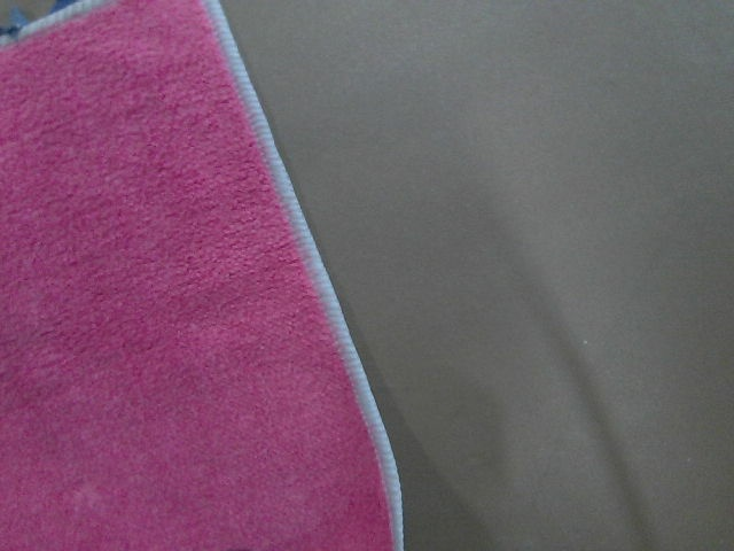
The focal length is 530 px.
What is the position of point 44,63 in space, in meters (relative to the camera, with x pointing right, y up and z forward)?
(-0.126, 0.081, 0.204)

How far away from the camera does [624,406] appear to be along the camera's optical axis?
0.19 meters

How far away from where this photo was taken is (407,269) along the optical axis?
0.20m

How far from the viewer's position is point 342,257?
19.9cm

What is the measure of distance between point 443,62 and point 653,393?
143mm

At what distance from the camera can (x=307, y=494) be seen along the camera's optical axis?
0.20 metres

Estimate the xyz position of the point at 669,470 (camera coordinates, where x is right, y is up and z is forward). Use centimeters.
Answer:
(10.8, -7.0, 18.9)

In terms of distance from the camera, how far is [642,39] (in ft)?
0.64

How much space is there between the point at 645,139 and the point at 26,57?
0.775ft

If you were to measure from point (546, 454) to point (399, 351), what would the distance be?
6.4 centimetres

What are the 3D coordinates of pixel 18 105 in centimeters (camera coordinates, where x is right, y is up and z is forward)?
(-13.5, 6.5, 20.5)

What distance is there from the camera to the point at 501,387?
0.635 feet

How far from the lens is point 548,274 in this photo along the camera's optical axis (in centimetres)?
19.4

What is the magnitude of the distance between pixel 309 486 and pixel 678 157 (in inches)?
7.10

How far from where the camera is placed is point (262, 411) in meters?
0.20

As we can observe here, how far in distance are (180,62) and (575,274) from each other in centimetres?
16.8

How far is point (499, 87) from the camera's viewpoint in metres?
0.20

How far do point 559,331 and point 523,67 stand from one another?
0.322 feet
